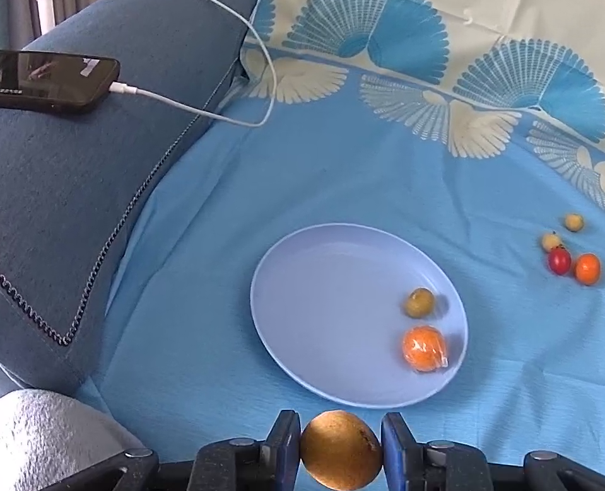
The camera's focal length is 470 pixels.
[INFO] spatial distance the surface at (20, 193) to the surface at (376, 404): 30.9 centimetres
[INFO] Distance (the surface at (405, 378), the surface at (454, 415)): 5.4 centimetres
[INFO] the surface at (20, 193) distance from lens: 28.1 centimetres
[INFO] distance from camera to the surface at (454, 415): 36.1 centimetres
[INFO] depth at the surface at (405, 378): 37.3 centimetres
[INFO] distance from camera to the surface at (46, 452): 23.4 centimetres
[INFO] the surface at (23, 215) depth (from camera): 27.9 centimetres
